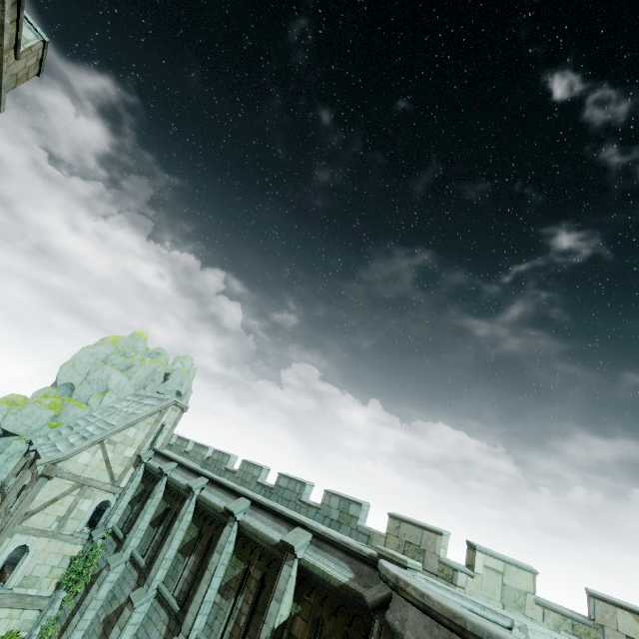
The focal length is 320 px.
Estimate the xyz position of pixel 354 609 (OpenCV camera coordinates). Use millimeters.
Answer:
(966, 7901, 8703)

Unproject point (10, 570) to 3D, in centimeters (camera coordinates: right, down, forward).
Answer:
(-1758, 1428, 1817)

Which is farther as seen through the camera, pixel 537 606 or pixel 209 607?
pixel 209 607

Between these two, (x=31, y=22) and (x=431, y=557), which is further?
(x=431, y=557)

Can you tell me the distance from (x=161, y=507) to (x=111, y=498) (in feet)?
16.6

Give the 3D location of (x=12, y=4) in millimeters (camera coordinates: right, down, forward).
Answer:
(-5128, -5261, 5336)

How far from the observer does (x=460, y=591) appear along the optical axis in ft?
34.3

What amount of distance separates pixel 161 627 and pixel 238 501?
5.22 m

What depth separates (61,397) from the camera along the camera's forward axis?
32.9m

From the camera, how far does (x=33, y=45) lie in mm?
6617

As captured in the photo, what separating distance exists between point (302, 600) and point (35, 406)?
3154cm

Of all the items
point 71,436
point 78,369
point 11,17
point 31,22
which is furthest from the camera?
point 78,369

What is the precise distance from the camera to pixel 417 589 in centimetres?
591

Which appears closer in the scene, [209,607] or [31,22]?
[31,22]

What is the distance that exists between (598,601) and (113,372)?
128 feet

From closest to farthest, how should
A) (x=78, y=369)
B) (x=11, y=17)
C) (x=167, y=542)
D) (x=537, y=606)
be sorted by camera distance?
(x=11, y=17) → (x=537, y=606) → (x=167, y=542) → (x=78, y=369)

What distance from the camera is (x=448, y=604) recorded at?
5.42 meters

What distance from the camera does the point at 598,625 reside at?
9.88 m

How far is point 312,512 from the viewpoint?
1530 centimetres

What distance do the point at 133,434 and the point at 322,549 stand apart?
16232mm

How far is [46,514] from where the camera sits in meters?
17.5

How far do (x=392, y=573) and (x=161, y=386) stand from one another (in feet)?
175

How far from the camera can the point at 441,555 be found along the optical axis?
445 inches
